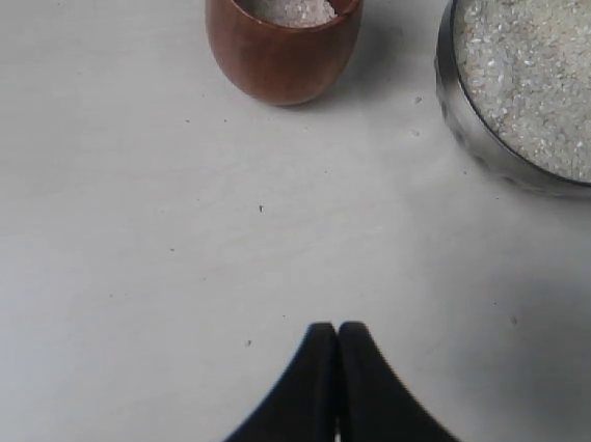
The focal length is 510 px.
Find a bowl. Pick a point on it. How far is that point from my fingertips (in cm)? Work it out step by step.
Where the fingertips would meet: pixel (338, 362), depth ≈ 12.0 cm
Bowl: pixel (283, 66), depth ≈ 23.5 cm
Ahead = object depth - fingertip depth = 23.5 - 12.0 = 11.5 cm
Right of the fingertips ≈ -2.4 cm
Down from the fingertips ≈ -10.5 cm
Straight-line distance = √(ahead² + right² + down²) = √(11.5² + (-2.4)² + (-10.5)²) = 15.8 cm
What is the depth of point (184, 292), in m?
0.259
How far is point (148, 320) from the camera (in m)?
0.253
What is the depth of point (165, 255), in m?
0.261
